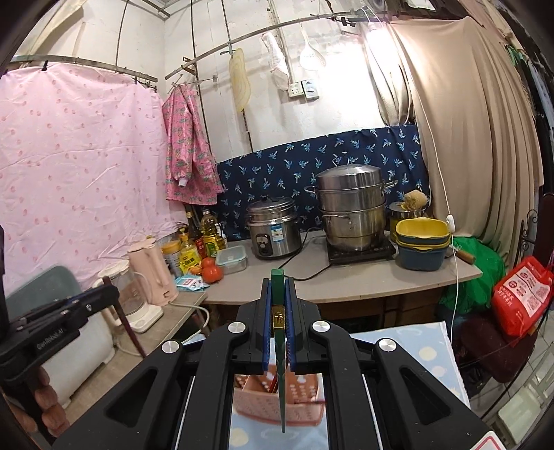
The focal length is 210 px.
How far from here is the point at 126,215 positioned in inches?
32.78

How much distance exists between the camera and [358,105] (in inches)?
40.53

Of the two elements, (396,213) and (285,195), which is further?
(285,195)

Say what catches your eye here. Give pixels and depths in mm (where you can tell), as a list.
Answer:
- pink utensil holder (301, 405): 260 mm
- green chopstick (280, 374)

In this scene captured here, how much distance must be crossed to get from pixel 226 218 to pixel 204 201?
0.199m

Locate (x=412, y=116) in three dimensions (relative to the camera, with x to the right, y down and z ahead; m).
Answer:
(0.731, -0.634, 0.877)

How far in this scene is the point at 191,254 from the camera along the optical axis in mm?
972

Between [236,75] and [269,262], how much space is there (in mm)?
1001

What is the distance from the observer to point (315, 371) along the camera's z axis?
6.5cm

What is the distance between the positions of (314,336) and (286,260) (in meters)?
0.913

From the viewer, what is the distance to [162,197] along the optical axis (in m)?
1.082

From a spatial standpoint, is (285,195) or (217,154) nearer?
(285,195)

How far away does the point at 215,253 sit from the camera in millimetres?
1102

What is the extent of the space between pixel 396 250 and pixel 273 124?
96.8 centimetres

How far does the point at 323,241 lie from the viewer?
1113 mm

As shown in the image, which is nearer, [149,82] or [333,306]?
[333,306]

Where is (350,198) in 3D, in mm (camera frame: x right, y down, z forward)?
(260, -124, 746)

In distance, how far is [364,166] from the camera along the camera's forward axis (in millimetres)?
747
